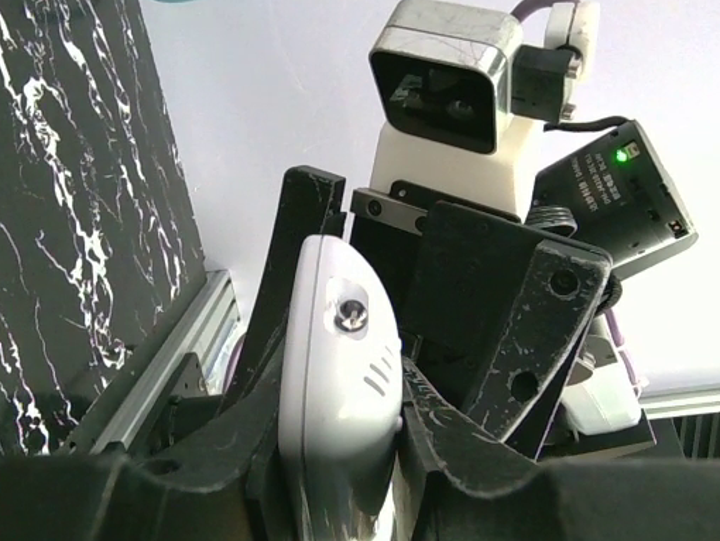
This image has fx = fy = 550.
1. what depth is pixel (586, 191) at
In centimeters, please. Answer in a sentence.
The depth is 23.9 cm.
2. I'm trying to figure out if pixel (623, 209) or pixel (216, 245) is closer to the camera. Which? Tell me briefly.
Closer: pixel (623, 209)
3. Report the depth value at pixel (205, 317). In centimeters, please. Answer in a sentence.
I'd estimate 63.3 cm.
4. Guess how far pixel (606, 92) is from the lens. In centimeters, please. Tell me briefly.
Maybe 67.5 cm.
